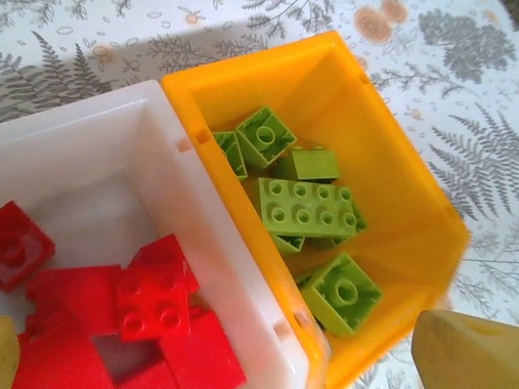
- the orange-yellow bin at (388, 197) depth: 9.3 inches
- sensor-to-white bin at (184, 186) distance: 6.9 inches
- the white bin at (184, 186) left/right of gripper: Left
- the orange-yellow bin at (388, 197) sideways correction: Right: 4.2 inches
